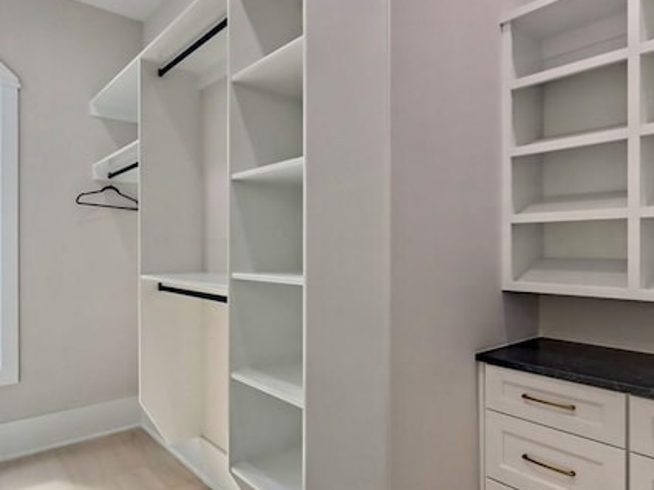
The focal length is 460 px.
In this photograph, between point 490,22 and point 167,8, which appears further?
point 167,8

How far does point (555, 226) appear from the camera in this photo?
2.02 m

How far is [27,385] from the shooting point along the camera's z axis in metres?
2.88

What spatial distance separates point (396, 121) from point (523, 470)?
1337 millimetres

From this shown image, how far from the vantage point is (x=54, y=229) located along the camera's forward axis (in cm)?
299

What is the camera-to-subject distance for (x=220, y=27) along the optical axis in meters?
1.88

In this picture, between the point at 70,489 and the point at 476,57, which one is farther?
the point at 70,489

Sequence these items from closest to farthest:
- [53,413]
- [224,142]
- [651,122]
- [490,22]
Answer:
[651,122] < [490,22] < [224,142] < [53,413]

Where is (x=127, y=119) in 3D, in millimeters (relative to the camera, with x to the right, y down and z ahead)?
(-1351, -850, 3235)

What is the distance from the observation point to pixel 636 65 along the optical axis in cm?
156

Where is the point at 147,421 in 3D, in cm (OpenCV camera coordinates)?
(-119, 118, 311)

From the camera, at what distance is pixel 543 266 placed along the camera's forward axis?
1961mm

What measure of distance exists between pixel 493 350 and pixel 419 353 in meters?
0.44

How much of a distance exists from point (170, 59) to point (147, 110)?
27 cm

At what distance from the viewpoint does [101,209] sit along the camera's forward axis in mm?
3163

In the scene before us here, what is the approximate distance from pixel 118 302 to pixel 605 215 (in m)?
2.94

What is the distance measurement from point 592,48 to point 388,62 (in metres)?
1.01

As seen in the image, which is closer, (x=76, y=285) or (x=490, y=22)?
(x=490, y=22)

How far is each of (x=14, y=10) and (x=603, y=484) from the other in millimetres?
3800

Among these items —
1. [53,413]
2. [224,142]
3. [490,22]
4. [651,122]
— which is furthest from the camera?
[53,413]

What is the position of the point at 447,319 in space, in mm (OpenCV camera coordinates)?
(445, 273, 1667)

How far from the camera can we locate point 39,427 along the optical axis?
9.46 feet

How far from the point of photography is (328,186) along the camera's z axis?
132 centimetres
